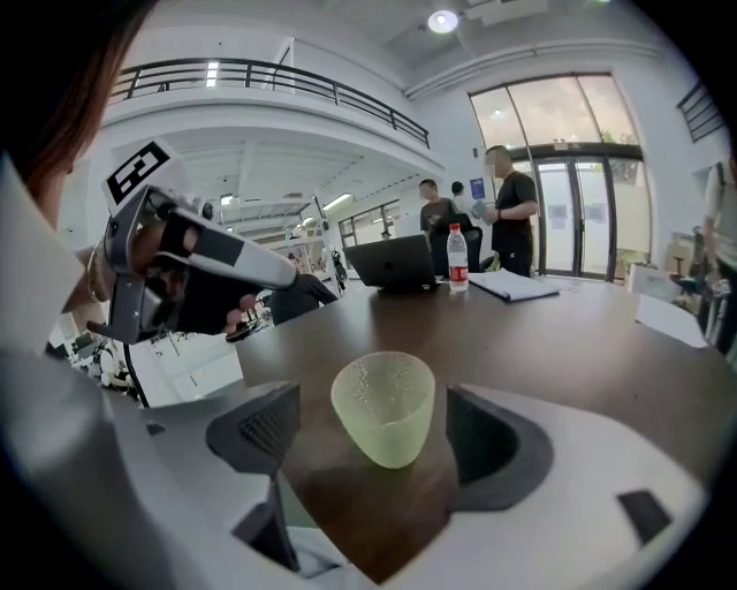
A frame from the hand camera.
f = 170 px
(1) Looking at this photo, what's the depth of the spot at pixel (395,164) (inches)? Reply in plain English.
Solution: The estimated depth of the spot at pixel (395,164) from the camera is 95.3 inches.
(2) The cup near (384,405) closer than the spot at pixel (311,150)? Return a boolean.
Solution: True
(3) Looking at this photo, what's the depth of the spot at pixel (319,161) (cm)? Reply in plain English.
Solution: In this image, the depth of the spot at pixel (319,161) is roughly 234.7 centimeters.
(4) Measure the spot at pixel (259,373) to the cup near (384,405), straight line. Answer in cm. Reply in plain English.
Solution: In the real scene, the spot at pixel (259,373) and the cup near (384,405) are separated by 27.6 centimeters, point to point.
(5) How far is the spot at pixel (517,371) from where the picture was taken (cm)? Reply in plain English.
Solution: The spot at pixel (517,371) sits 19.3 centimeters from the camera.
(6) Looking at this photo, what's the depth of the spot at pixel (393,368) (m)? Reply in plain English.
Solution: The camera is separated from the spot at pixel (393,368) by 0.145 meters.
